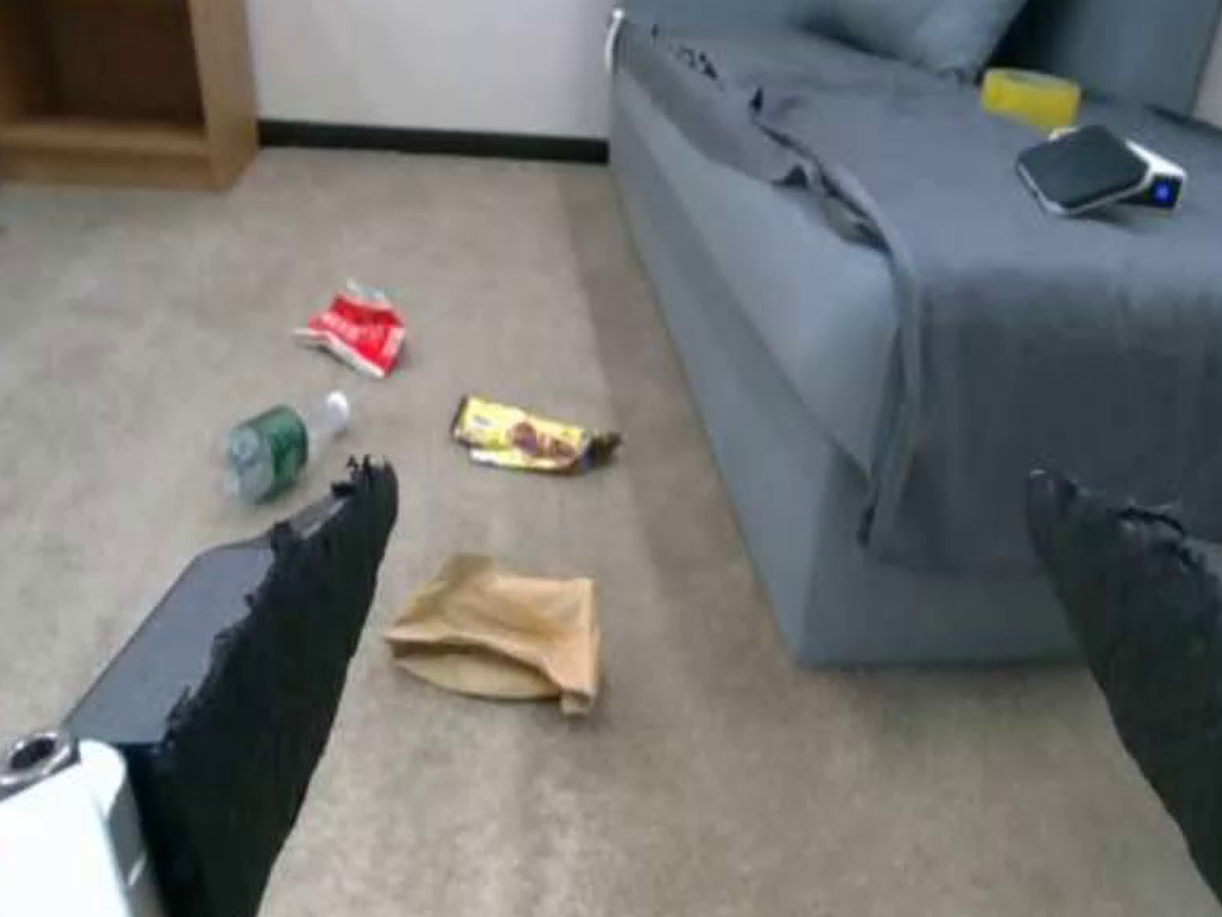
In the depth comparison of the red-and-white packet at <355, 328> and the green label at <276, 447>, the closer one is the green label.
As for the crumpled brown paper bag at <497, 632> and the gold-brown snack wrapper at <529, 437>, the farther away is the gold-brown snack wrapper.
